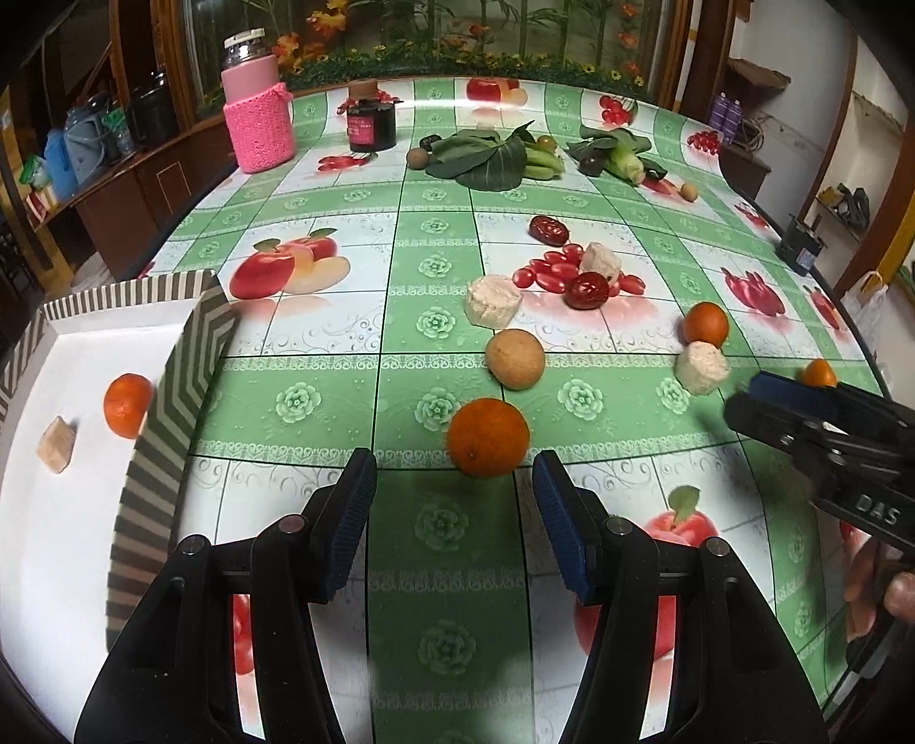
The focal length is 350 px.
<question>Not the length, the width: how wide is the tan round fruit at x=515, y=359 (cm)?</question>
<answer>About 2.8 cm, judging by the image.</answer>
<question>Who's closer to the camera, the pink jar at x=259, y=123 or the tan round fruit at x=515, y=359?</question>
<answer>The tan round fruit is closest.</answer>
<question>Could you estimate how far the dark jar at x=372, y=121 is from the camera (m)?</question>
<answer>Roughly 0.311 m from the viewpoint.</answer>
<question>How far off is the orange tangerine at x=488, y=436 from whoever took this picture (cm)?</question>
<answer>Roughly 12.3 cm from the viewpoint.</answer>
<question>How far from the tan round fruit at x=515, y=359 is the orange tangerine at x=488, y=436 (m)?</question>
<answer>I'd say 0.041 m.</answer>
